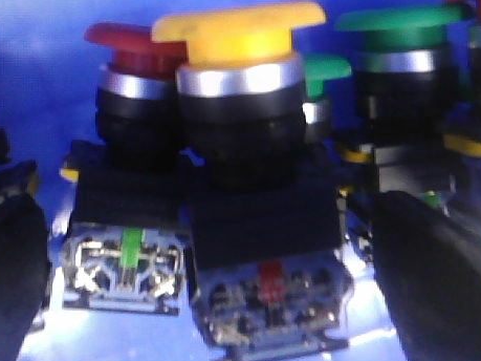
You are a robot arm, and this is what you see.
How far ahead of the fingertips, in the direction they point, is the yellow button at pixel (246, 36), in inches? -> 0.7 in
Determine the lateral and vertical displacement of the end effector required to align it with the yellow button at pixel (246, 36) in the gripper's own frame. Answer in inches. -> 0.4 in right; 1.8 in up
